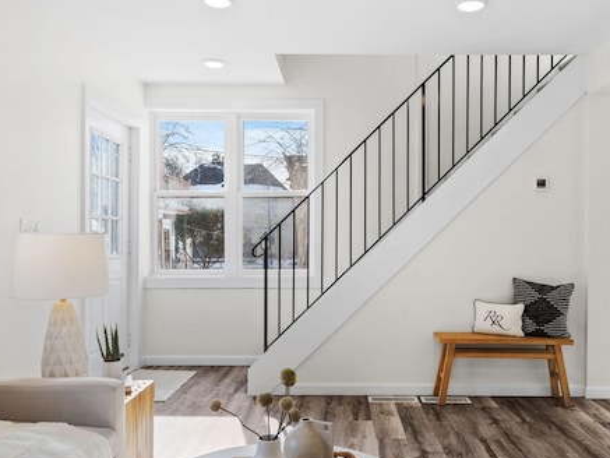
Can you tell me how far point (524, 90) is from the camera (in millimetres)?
5034

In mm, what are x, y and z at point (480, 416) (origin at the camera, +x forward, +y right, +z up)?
(3787, 1199, -1280)

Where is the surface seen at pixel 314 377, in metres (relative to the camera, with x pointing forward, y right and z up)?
(4.44, 0.08, -1.17)

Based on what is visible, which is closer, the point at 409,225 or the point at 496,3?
the point at 496,3

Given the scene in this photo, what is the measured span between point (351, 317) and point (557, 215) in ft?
5.89

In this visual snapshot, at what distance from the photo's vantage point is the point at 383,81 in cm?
534

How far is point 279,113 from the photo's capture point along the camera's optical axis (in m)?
5.50

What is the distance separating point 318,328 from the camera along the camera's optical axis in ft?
14.5

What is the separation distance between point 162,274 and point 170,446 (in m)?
2.47

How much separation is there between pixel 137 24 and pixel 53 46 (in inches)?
20.7

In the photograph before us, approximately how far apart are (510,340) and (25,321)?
10.3 ft

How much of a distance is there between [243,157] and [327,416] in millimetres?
2732

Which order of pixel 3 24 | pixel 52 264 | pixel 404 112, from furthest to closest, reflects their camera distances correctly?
pixel 404 112 → pixel 3 24 → pixel 52 264

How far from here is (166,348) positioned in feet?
17.9

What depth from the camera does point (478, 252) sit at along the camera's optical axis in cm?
436

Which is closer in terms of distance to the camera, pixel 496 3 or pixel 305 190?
pixel 496 3

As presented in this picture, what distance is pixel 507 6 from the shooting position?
3334 millimetres

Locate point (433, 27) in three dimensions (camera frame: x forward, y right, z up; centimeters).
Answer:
(369, 84, 132)

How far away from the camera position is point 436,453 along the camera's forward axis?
3131 mm

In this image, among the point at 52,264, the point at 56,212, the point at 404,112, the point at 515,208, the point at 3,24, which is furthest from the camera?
the point at 404,112

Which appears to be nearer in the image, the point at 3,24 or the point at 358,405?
the point at 3,24

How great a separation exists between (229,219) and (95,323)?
1632 millimetres

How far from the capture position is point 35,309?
335 centimetres
